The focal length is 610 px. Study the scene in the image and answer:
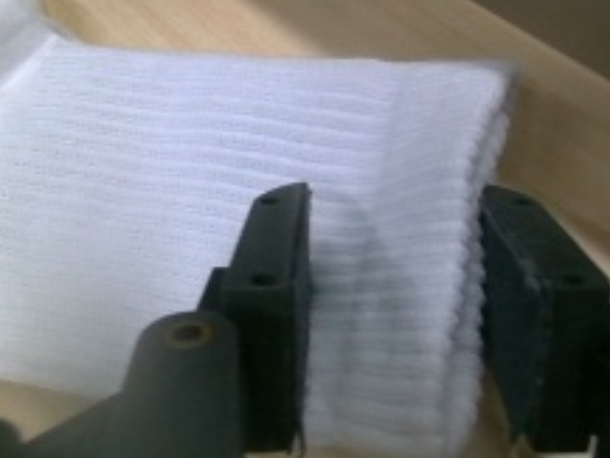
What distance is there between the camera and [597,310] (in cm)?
6.8

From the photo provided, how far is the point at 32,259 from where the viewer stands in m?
0.105

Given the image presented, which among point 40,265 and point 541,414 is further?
point 40,265

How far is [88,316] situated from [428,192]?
0.191 feet

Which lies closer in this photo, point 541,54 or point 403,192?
point 403,192

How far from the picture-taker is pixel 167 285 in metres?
0.101

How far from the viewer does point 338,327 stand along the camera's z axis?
0.303 feet

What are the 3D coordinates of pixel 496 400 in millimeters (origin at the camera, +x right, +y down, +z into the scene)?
(27, 24, 87)

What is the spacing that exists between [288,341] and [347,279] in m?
0.025

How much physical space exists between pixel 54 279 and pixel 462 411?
0.223 ft

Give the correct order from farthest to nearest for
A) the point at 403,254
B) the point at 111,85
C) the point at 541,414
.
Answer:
the point at 111,85, the point at 403,254, the point at 541,414

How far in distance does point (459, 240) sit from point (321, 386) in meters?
0.029

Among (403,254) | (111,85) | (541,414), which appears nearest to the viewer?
(541,414)

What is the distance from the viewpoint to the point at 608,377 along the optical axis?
68 millimetres

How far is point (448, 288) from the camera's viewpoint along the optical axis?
8.8 centimetres

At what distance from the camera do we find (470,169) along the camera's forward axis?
0.095 meters

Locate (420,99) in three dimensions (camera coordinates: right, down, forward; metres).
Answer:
(0.020, -0.023, 0.105)

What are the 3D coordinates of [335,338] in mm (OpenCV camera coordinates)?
(5, 16, 92)

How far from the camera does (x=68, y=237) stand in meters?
0.106

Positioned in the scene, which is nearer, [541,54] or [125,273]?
[125,273]

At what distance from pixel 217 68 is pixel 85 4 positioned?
60 millimetres

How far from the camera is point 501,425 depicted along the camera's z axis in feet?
0.285

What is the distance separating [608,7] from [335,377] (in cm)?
8.0
